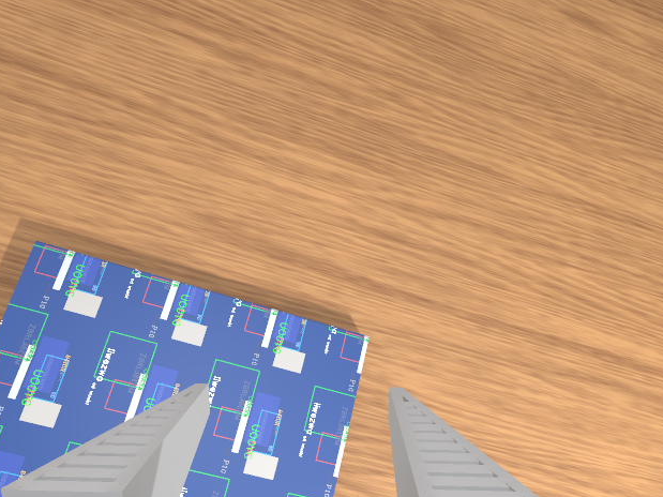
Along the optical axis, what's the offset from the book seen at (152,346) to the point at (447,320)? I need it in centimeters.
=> 7.1
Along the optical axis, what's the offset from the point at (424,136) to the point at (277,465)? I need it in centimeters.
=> -10.8
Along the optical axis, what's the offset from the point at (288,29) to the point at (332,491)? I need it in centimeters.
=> -9.9
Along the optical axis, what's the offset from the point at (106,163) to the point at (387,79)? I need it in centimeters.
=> 7.3
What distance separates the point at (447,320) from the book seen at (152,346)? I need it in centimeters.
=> 22.0
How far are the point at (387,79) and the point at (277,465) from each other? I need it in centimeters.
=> 32.0
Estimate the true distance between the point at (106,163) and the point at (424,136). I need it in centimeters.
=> 25.4
